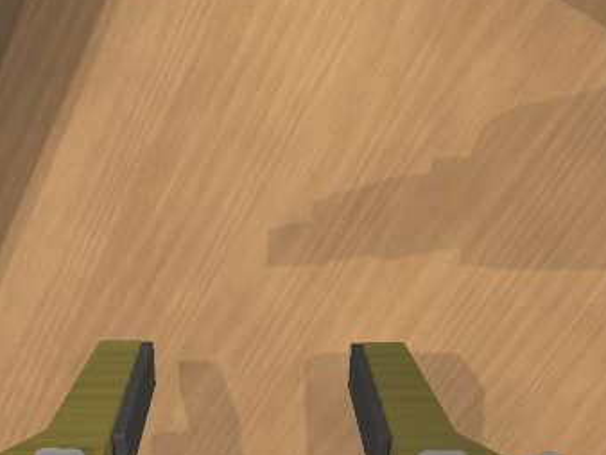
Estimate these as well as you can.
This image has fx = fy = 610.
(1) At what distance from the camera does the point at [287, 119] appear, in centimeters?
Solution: 15.2cm
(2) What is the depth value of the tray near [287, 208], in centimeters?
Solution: 15.9cm
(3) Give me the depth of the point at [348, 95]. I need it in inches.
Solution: 6.0in
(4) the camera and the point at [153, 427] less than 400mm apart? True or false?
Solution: True
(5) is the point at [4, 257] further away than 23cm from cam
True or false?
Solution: False
